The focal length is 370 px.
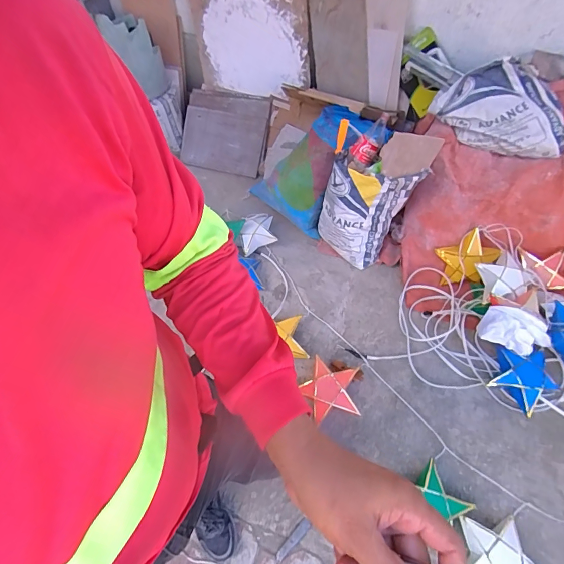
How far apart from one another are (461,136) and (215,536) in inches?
68.98

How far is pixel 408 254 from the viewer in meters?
1.734

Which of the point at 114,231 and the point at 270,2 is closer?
the point at 114,231

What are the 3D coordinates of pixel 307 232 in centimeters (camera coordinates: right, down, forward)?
(12.6, -24.4, 181.5)

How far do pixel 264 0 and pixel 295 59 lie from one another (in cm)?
27.7

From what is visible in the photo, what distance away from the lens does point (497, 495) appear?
3.947 ft

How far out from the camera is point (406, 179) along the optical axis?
57.38 inches

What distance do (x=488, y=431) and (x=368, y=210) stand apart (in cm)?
93.9

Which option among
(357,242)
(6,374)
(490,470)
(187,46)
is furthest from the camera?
(187,46)

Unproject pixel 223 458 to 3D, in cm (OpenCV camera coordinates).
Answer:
(-19.9, 60.1, 126.2)

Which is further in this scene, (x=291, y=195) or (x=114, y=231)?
(x=291, y=195)

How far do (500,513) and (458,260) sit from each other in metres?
0.924

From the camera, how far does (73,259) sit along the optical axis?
18.1cm

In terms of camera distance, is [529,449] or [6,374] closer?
[6,374]

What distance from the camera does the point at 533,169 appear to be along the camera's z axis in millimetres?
1475

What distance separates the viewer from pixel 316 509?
25.4 centimetres

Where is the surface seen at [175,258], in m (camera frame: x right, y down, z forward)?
(-0.094, -0.021, 0.328)

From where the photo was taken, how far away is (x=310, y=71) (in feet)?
6.094

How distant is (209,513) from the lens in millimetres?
1196

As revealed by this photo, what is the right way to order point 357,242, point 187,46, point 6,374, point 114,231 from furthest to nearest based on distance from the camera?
point 187,46
point 357,242
point 114,231
point 6,374

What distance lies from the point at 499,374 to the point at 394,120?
1307mm

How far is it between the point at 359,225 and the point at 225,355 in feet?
4.410

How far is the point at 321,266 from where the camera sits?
1.771 m
